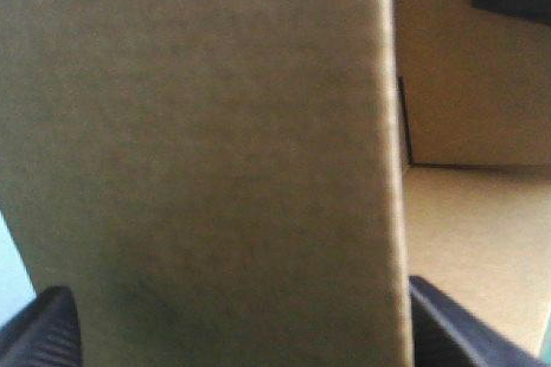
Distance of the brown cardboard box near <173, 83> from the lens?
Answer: The brown cardboard box near <173, 83> appears at a camera distance of 9.2 cm.
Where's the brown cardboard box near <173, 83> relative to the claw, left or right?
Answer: With the gripper as reference, the brown cardboard box near <173, 83> sits to the left.
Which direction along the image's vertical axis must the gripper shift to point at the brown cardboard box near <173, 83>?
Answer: Pointing the TCP at the brown cardboard box near <173, 83> means moving it in the image up.
